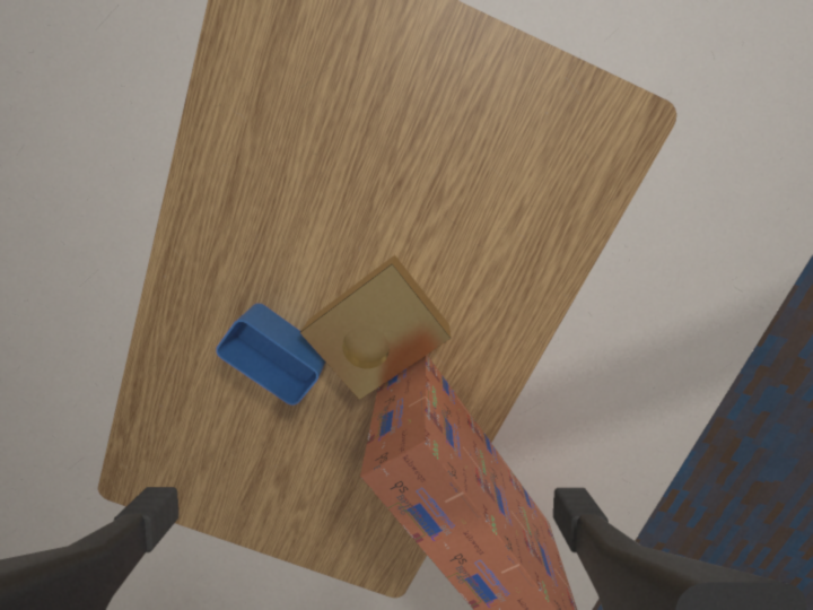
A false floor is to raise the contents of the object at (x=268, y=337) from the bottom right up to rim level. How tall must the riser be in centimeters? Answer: ~3.9 centimetres
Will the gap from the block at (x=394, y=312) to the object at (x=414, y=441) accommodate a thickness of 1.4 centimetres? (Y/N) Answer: N
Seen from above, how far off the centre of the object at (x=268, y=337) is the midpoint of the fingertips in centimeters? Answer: ~13.5 centimetres
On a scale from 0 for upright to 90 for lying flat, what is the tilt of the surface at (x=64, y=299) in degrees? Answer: ~90°
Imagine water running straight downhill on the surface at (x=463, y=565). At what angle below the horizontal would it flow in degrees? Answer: ~0°
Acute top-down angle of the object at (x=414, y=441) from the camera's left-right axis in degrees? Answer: ~56°
